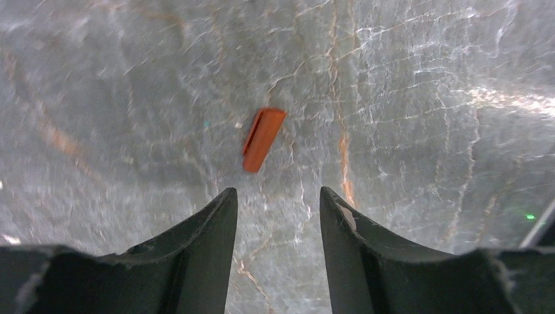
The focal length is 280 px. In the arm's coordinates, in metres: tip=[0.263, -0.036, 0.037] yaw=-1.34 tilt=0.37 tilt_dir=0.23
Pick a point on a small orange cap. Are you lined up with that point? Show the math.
Small orange cap: pixel (264, 138)
Going straight down, the gripper lands at: (278, 161)
Error right in the image ≈ -0.008 m
Error up in the image ≈ 0.019 m
Image right, in the arm's axes = (cos(yaw), sin(yaw)) = (cos(-1.34), sin(-1.34)) = (0.229, -0.973)
Image up, in the arm's axes = (-sin(yaw), cos(yaw)) = (0.973, 0.229)
Move = error right · image right + error up · image up = -0.008 · (0.229, -0.973) + 0.019 · (0.973, 0.229) = (0.017, 0.012) m
New position = tip + move = (0.263, -0.036) + (0.017, 0.012) = (0.280, -0.024) m
Length of the move = √(0.017² + 0.012²) = 0.021 m
Lined up (within 0.02 m)? 0.021 ≥ 0.02, so no
